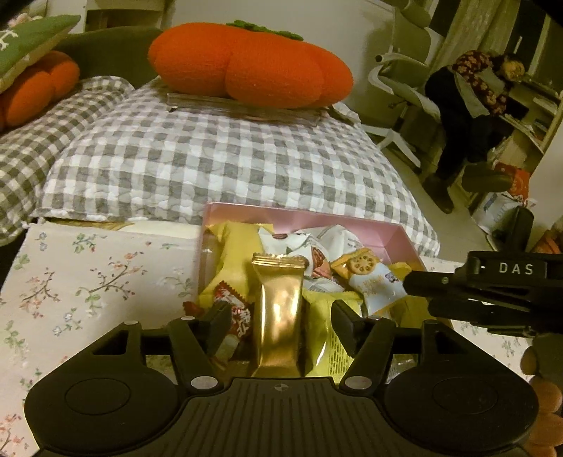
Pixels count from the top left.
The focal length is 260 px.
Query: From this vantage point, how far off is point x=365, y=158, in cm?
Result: about 37.8 centimeters
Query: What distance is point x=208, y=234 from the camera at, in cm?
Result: about 26.5 centimeters
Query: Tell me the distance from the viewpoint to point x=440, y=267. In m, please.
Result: about 0.364 meters
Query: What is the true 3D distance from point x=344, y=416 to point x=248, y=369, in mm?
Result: about 130 millimeters
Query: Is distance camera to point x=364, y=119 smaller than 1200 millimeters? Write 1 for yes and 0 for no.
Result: 0
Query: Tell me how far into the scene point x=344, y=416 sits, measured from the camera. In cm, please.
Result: about 4.8 centimeters
